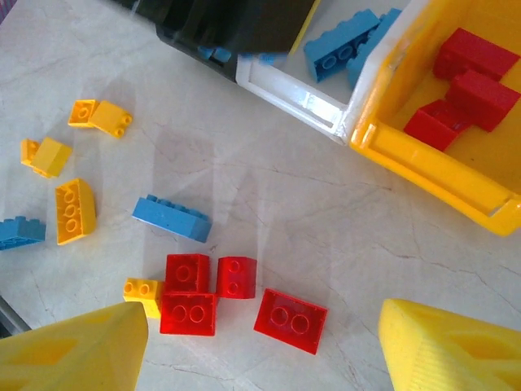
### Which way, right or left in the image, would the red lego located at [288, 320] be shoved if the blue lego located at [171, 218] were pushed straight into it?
right

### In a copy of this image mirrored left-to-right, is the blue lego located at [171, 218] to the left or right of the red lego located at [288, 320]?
right

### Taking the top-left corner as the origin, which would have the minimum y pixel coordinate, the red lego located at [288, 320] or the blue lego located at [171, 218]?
the blue lego

